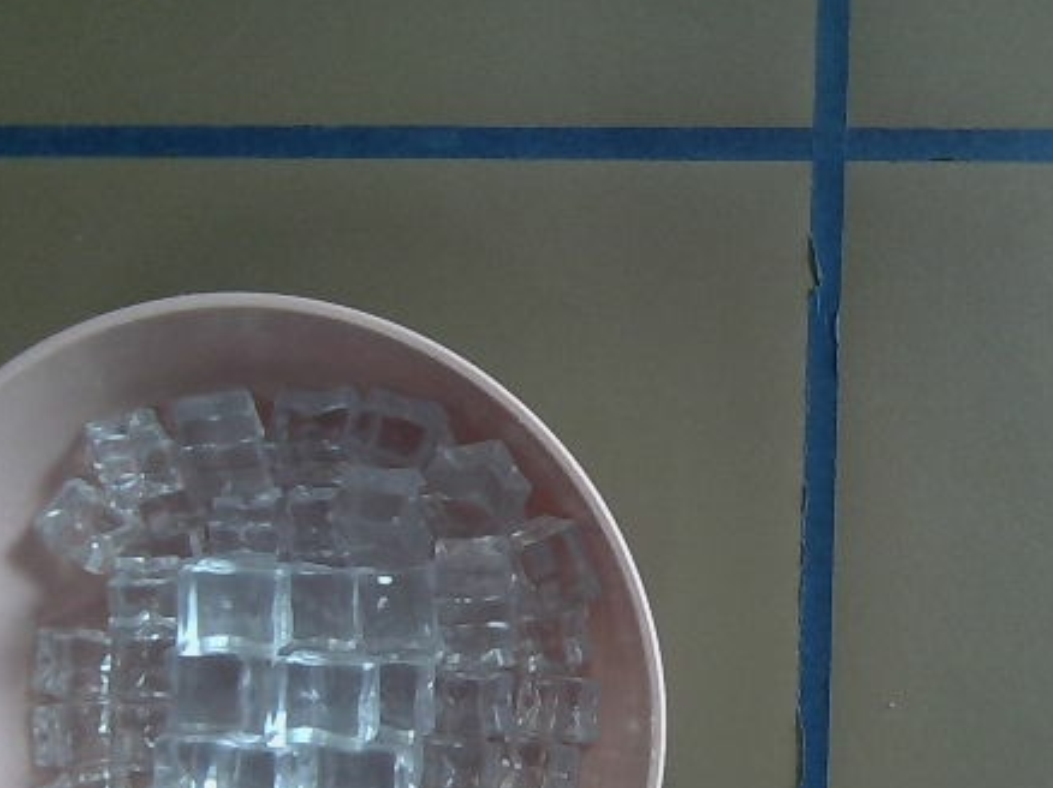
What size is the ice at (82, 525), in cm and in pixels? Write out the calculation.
Physical size ≈ 2.2 cm
Endpoints: (52, 502), (119, 553)
Size in pixels = √((119 − 52)² + (553 − 502)²) = 84 px
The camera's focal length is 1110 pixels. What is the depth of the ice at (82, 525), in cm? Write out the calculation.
Depth = focal length × physical size ÷ size in pixels = 1110 × 2.2 ÷ 84 = 29.1 cm
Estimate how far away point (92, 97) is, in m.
0.36
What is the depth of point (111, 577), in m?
0.31
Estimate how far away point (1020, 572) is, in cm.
35.3
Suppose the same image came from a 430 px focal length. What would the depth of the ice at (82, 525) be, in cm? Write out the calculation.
Depth = focal length × physical size ÷ size in pixels = 430 × 2.2 ÷ 84 = 11.3 cm
